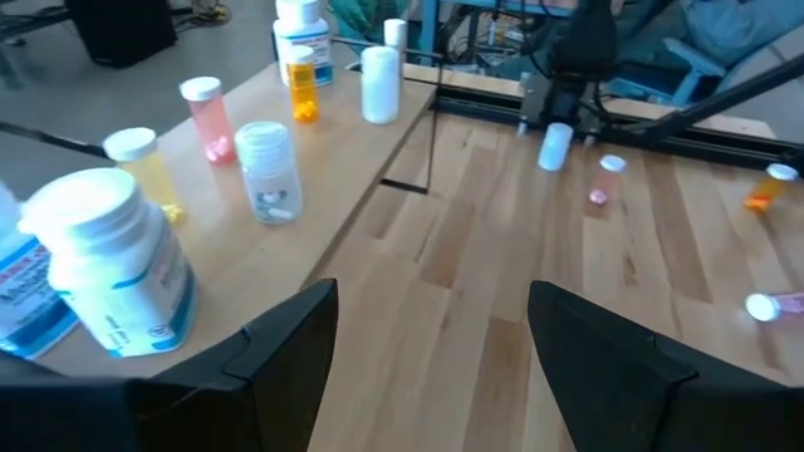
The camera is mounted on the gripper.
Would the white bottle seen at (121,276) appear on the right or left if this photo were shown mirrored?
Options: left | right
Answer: right
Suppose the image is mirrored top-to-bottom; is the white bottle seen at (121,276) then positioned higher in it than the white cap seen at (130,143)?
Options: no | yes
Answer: yes
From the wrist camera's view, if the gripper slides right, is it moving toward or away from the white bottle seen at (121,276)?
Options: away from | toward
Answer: away from
